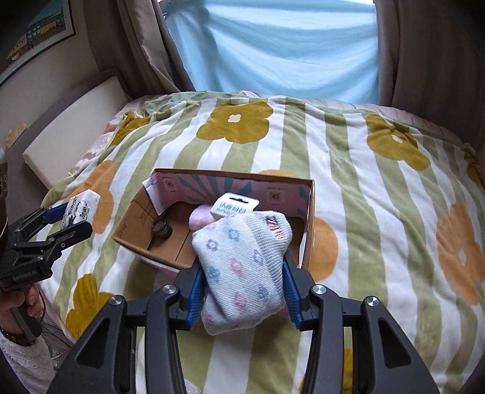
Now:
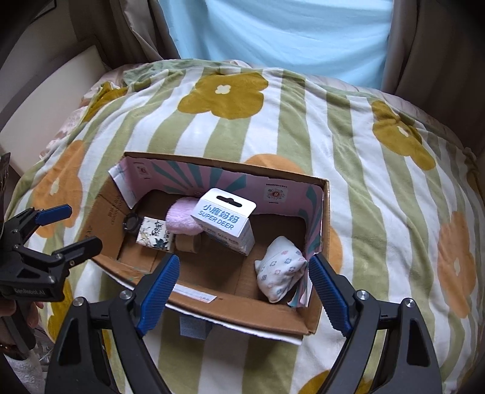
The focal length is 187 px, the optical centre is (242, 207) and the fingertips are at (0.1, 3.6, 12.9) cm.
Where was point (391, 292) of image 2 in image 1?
[388, 279]
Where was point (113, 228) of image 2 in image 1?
[143, 229]
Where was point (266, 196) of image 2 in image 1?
[268, 199]
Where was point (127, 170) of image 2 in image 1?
[157, 183]
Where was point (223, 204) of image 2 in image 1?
[234, 202]
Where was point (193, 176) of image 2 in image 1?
[211, 187]
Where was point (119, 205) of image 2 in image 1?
[149, 210]
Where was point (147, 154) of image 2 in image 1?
[174, 170]
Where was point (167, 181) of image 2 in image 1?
[190, 192]
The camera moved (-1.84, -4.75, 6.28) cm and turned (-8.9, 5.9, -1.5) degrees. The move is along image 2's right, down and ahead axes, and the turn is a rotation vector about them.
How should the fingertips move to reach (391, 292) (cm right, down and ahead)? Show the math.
Same point in image 1: (388, 279)
Lens distortion: too large to triangulate
Depth by eye ~ 20.0 cm
Right of the camera ~ 23.6 cm
Down from the camera ~ 13.6 cm
Offset = (right, down, depth) - fingertips = (23.6, 13.6, 20.0) - (0.1, 3.6, 12.9) = (23.5, 10.0, 7.1) cm
Between the fingers? no
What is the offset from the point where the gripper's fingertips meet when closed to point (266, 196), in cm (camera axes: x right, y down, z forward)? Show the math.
Same point in image 1: (268, 199)
Lens distortion: small
Without the rotation = (268, 199) rotated by (8.9, -5.9, 1.5) degrees = (249, 170)
Disparity in y = 170 - 196 = -26 px
Pixels from centre = 170 - 207 = -37 px
Depth = (focal length * move down - pixels from centre * move ahead) / disparity = (187 * (-4.75) - (-37) * 6.28) / (-26) = (-888.25 - (-232.36)) / (-26) = -655.89 / (-26) = 25.2 cm
Right of the camera = (x - centre x) * depth / focal length = (266 - 242) * 25.2 / 187 = 3.2 cm
Down from the camera = (y - centre y) * depth / focal length = (196 - 207) * 25.2 / 187 = -1.5 cm
Offset = (right, down, depth) - fingertips = (3.2, -1.5, 25.2) - (0.1, 3.6, 12.9) = (3.1, -5.1, 12.3) cm
Between the fingers? no
